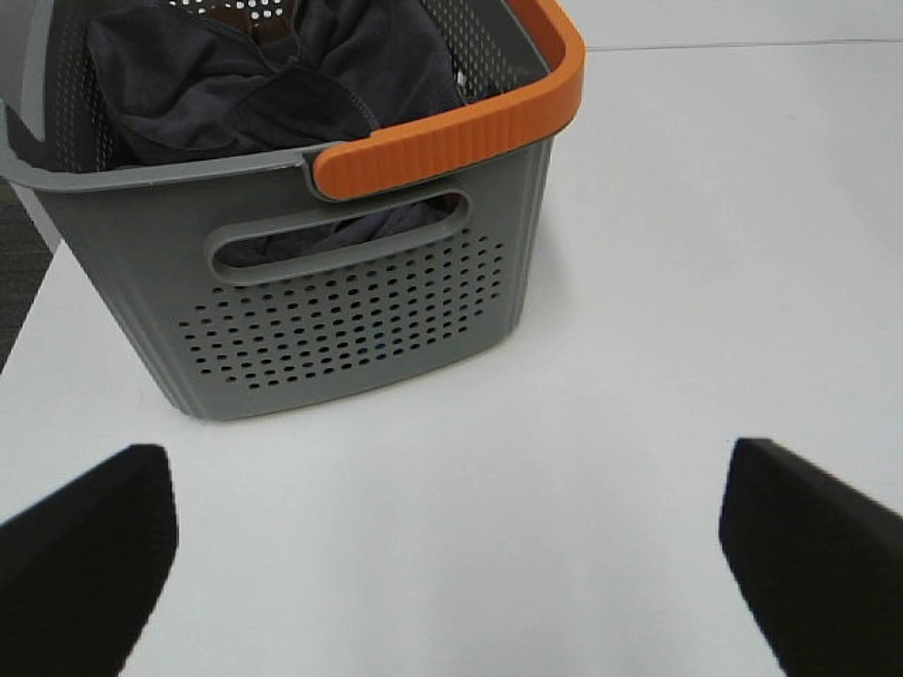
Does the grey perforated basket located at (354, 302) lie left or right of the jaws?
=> Left
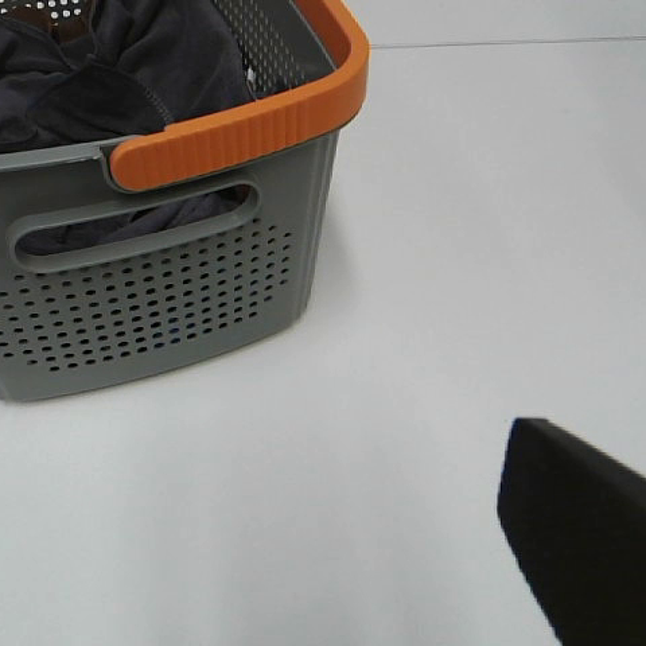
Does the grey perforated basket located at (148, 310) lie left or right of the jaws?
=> Left
